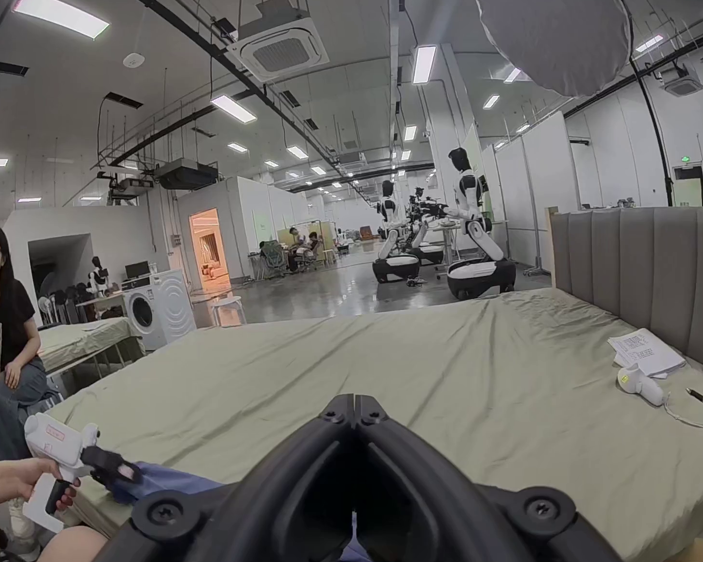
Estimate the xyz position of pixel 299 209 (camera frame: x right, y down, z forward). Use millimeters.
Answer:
(-1646, -2263, 8443)

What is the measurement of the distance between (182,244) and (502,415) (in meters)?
9.19

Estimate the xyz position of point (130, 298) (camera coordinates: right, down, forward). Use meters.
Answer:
(-2.509, 0.193, 2.456)

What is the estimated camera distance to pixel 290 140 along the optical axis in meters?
7.68

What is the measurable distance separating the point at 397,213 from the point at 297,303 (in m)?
2.09

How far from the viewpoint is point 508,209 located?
3802 mm

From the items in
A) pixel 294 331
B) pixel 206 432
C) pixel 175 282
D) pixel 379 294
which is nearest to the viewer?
pixel 206 432

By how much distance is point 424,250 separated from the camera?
17.075 feet

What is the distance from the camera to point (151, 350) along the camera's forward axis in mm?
2561

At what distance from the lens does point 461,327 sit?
35.03 inches

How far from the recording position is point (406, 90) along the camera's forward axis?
607.8 centimetres

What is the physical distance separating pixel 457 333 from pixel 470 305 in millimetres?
295

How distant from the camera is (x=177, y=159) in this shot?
18.609 ft

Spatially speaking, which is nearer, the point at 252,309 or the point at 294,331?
the point at 294,331

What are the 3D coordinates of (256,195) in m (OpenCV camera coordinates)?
(-2.866, -2.597, 7.749)

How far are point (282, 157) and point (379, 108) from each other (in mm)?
3463

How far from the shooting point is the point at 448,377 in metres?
0.60

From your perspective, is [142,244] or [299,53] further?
[142,244]

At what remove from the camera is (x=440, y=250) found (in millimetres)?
5155

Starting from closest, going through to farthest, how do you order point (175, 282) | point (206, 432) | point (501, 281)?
point (206, 432)
point (501, 281)
point (175, 282)

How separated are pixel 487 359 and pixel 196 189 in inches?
350.26

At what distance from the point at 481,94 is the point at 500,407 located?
9.01m
